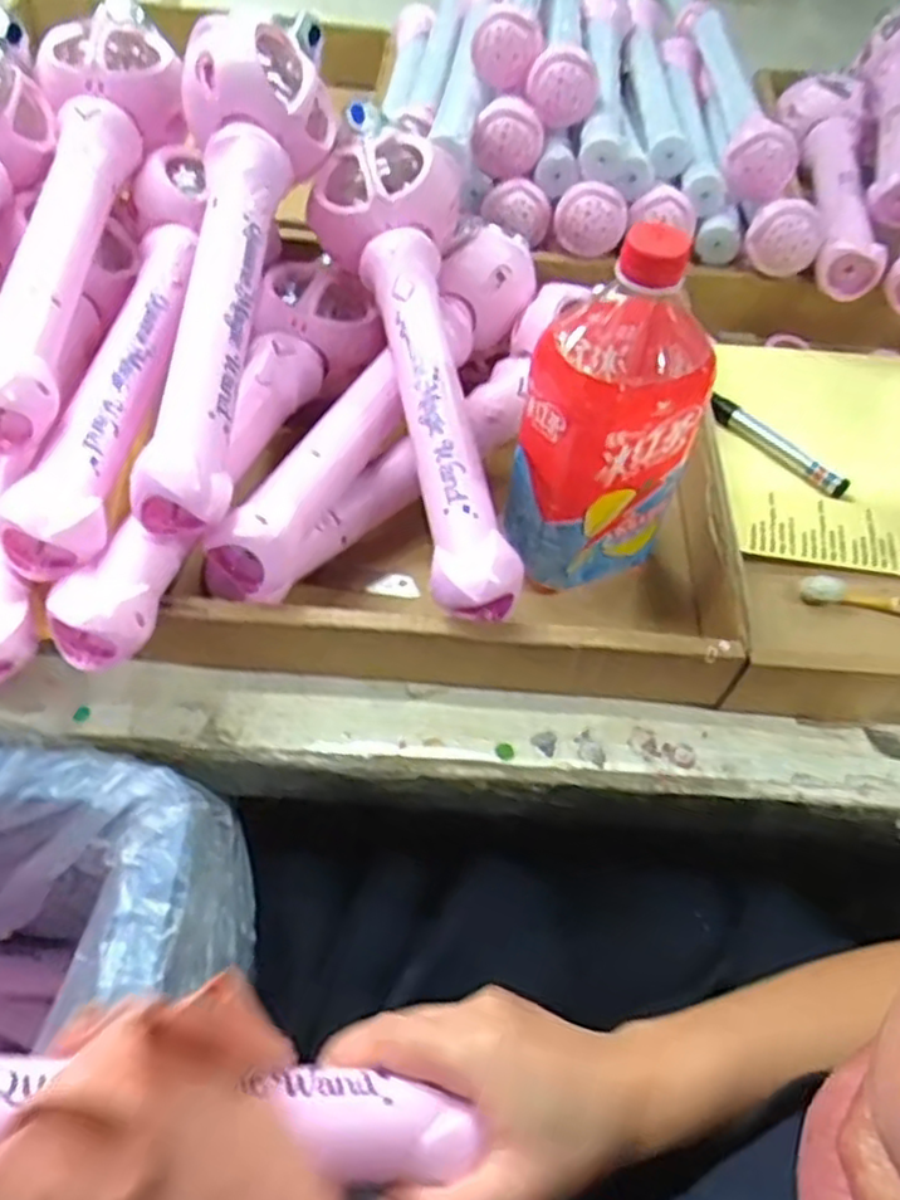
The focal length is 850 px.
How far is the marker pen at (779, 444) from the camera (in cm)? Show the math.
Edges: (710, 402), (846, 495)
Actual span across the view ≈ 12.1 cm
Apparent span = √((846 − 710)² + (495 − 402)²) = 165 px
Distance from the camera = focal length × actual span ÷ apparent span = 850 × 12.1 ÷ 165 = 62.3 cm
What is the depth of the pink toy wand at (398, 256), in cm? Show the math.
Edges: (373, 133), (451, 614)
Actual span across the view ≈ 29.9 cm
Apparent span = √((451 − 373)² + (614 − 133)²) = 487 px
Distance from the camera = focal length × actual span ÷ apparent span = 850 × 29.9 ÷ 487 = 52.2 cm
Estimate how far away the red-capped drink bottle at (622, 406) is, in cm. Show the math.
Edges: (647, 222), (581, 586)
Actual span across the view ≈ 20.7 cm
Apparent span = √((647 − 581)² + (586 − 222)²) = 370 px
Distance from the camera = focal length × actual span ÷ apparent span = 850 × 20.7 ÷ 370 = 47.6 cm
